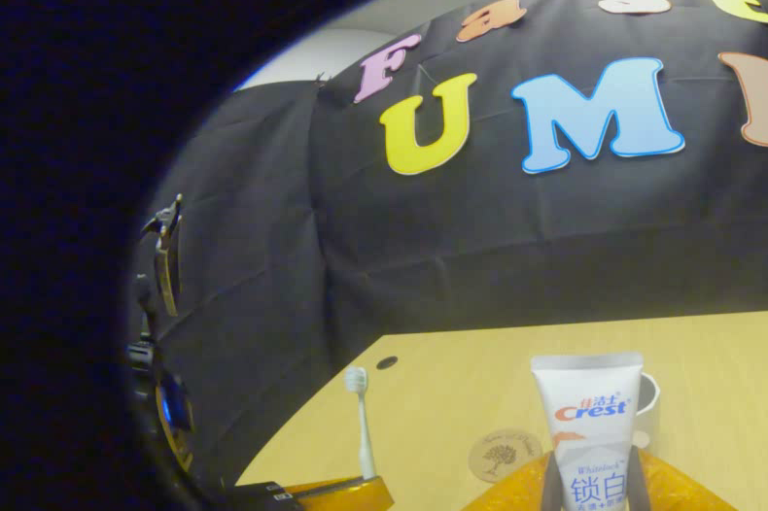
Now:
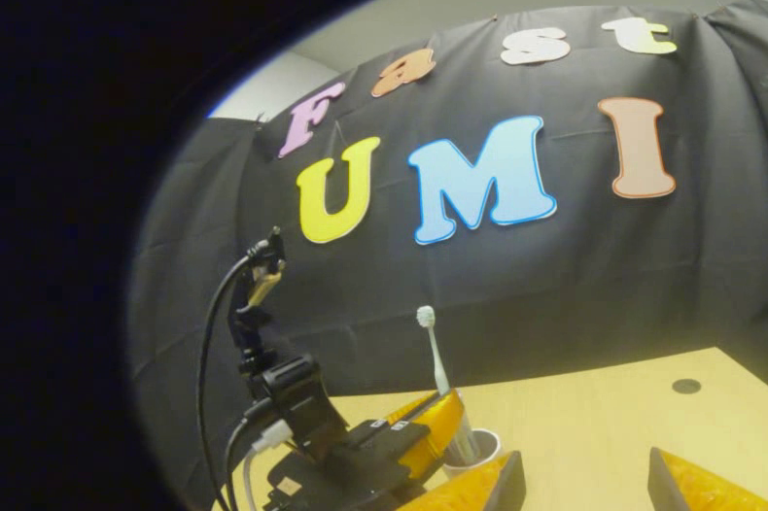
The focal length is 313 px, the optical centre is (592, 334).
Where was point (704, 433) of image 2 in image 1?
out of view
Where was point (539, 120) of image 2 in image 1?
[657, 62]
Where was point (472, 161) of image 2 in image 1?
[587, 95]
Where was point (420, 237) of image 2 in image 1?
[528, 166]
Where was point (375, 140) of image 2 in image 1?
[471, 76]
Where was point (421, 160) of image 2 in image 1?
[527, 93]
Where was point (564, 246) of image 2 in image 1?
[690, 183]
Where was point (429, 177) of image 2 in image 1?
[537, 108]
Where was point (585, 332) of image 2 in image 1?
[706, 277]
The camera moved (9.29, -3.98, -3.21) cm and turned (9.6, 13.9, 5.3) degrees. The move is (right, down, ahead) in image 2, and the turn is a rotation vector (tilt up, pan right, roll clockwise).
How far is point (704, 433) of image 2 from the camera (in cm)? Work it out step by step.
In image 1: out of view, so can't triangulate
Depth by eye ≈ 40.7 cm
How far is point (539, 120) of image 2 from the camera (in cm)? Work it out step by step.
In image 1: (657, 62)
Lens distortion: too large to triangulate
Depth by eye ≈ 56.5 cm
